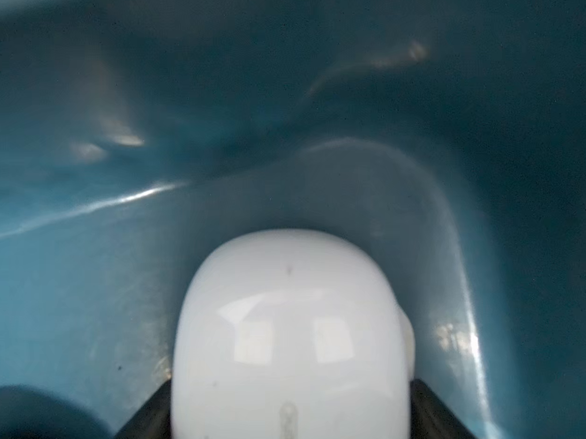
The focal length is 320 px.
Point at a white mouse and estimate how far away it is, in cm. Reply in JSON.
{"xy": [293, 365], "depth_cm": 7.0}
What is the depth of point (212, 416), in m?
0.07
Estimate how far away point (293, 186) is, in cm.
9.5
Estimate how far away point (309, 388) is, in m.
0.07
